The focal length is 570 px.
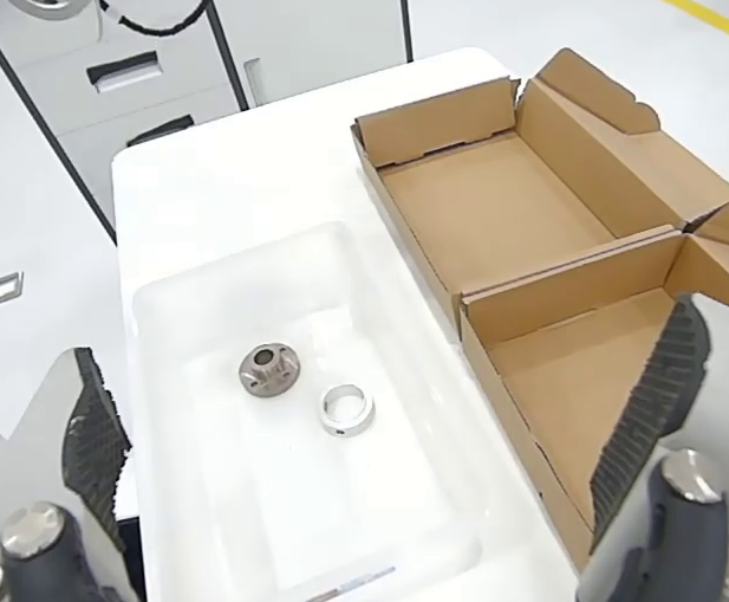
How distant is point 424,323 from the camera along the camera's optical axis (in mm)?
543

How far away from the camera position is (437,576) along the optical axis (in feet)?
1.282

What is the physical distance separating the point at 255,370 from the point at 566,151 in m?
0.423

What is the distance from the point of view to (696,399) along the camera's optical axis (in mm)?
78

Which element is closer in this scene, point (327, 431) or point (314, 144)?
point (327, 431)

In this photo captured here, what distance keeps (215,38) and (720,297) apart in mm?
967

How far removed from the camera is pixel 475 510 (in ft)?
1.365

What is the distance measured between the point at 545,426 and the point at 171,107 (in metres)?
0.980

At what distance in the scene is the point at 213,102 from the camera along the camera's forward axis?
3.762 feet

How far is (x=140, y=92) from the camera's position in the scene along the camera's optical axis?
1.096 metres

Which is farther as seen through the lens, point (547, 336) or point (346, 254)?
point (346, 254)

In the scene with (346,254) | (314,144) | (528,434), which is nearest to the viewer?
(528,434)

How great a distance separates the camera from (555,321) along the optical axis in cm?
51.5

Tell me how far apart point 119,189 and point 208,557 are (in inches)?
20.87

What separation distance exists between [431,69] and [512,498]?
68.0 cm

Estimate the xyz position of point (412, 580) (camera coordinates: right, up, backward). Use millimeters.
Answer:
(30, -195, -392)

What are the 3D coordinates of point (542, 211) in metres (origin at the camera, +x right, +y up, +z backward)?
(0.192, 0.100, -0.624)

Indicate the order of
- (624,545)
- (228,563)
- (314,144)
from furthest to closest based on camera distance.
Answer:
(314,144) → (228,563) → (624,545)

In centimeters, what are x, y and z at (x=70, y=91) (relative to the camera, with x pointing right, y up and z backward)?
(-53.9, 37.8, -105.9)

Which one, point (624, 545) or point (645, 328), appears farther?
point (645, 328)

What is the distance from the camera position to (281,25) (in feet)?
3.570

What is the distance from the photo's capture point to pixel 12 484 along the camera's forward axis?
0.088m

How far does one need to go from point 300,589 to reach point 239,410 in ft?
0.552
